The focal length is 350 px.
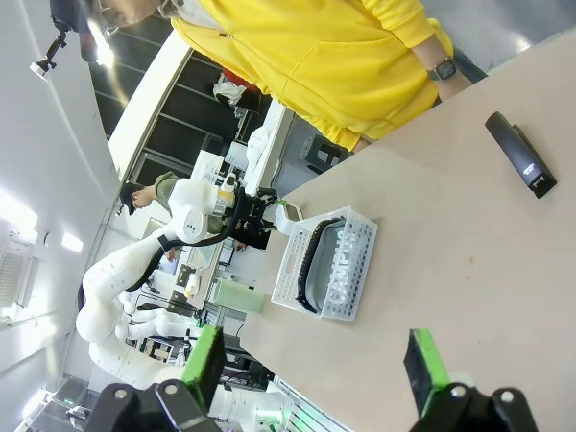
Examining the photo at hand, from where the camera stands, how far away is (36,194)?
2.60 meters

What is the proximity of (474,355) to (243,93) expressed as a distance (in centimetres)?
424.2

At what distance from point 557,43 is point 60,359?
5.37 metres

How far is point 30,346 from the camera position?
9.031 ft

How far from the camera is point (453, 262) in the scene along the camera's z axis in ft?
1.46

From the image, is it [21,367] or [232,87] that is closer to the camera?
[21,367]

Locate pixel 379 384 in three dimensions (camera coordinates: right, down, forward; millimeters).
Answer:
(142, 260, 484)

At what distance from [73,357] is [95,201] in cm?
225.3

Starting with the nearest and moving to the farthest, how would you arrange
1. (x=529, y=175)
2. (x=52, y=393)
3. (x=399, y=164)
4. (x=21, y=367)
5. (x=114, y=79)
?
(x=529, y=175) → (x=399, y=164) → (x=21, y=367) → (x=52, y=393) → (x=114, y=79)

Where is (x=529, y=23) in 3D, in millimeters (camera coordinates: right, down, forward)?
(1379, -1127, 1440)

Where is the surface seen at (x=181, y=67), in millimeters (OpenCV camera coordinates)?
(-1504, -2107, 4491)

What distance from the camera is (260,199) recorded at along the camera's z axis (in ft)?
3.34

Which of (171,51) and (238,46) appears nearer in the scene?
(238,46)

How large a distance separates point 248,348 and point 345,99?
85.7 cm

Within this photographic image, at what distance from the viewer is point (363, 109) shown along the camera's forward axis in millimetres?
735

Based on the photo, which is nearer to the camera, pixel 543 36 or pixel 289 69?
pixel 289 69

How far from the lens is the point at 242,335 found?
1247 millimetres

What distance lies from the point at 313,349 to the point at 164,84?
15.102 ft

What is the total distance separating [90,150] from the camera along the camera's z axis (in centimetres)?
369.7

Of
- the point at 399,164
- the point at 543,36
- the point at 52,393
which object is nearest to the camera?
the point at 399,164

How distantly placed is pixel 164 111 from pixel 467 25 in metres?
3.93

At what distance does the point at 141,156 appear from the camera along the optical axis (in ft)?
14.95

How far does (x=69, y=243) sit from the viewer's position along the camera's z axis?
372.2 cm
